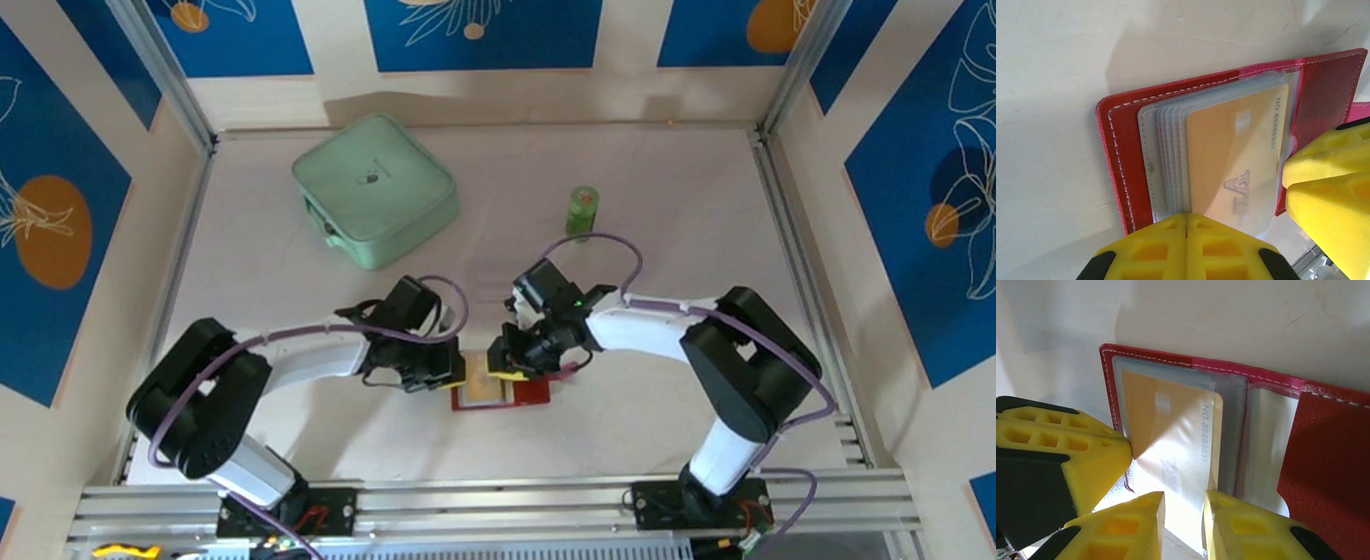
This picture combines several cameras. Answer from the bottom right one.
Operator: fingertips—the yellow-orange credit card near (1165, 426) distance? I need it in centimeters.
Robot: 3.3 cm
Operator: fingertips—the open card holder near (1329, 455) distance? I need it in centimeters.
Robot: 5.5 cm
